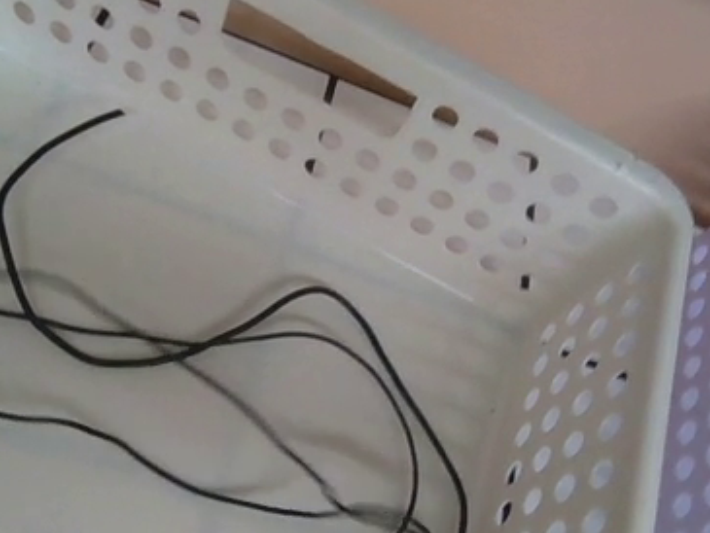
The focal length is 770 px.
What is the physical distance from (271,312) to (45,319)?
7.4 cm

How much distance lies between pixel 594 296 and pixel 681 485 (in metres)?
0.075

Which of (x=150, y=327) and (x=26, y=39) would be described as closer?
(x=150, y=327)

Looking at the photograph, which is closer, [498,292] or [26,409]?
[26,409]

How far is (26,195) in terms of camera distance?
0.845ft

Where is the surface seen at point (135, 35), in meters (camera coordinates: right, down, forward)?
(-0.076, -0.079, 0.268)

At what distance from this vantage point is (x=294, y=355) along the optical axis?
0.861 feet

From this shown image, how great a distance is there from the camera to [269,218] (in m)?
0.288

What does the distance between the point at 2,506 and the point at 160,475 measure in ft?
0.149

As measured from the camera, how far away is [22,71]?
27.9 cm

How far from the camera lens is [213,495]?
0.227 m

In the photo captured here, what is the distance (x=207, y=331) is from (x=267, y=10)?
0.105m

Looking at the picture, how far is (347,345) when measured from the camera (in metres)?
0.272

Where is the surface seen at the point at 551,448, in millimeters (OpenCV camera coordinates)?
(60, 56, 236)

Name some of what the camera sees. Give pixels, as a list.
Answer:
- black cables (156,353)

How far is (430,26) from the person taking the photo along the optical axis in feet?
1.078

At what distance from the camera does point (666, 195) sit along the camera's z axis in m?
0.251
